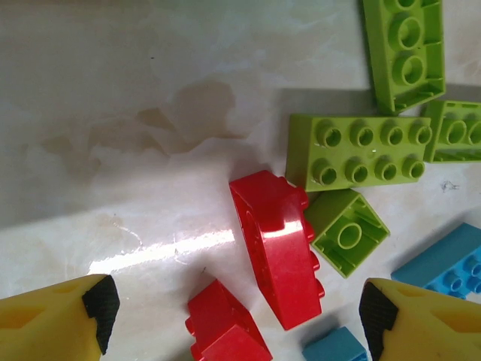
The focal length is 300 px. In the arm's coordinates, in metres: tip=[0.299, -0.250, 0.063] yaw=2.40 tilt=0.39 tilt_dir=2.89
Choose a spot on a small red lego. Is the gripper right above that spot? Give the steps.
Small red lego: pixel (225, 326)
Spot straight below the gripper: (202, 229)
Offset right in the image ≈ 0.002 m
Offset up in the image ≈ -0.032 m
Image right, in the arm's axes = (cos(yaw), sin(yaw)) = (cos(2.40), sin(2.40)) = (-0.737, 0.675)
Image up, in the arm's axes = (-sin(yaw), cos(yaw)) = (-0.675, -0.737)
Move = offset right * image right + offset up * image up = 0.002 * (-0.737, 0.675) + (-0.032) * (-0.675, -0.737) = (0.020, 0.025) m
New position = tip + move = (0.299, -0.250) + (0.020, 0.025) = (0.319, -0.225) m
Distance to move = sqrt(0.020^2 + 0.025^2) = 0.032 m
Lined up (within 0.02 m)? 0.032 >= 0.02, so no
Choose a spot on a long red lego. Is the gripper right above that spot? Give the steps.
Long red lego: pixel (274, 248)
Spot straight below the gripper: (202, 229)
Offset right in the image ≈ 0.021 m
Offset up in the image ≈ 0.003 m
Image right, in the arm's axes = (cos(yaw), sin(yaw)) = (cos(2.40), sin(2.40)) = (-0.737, 0.675)
Image up, in the arm's axes = (-sin(yaw), cos(yaw)) = (-0.675, -0.737)
Move = offset right * image right + offset up * image up = 0.021 * (-0.737, 0.675) + 0.003 * (-0.675, -0.737) = (-0.018, 0.012) m
New position = tip + move = (0.299, -0.250) + (-0.018, 0.012) = (0.281, -0.238) m
Distance to move = sqrt((-0.018)^2 + 0.012^2) = 0.022 m
Lined up (within 0.02 m)? 0.022 >= 0.02, so no
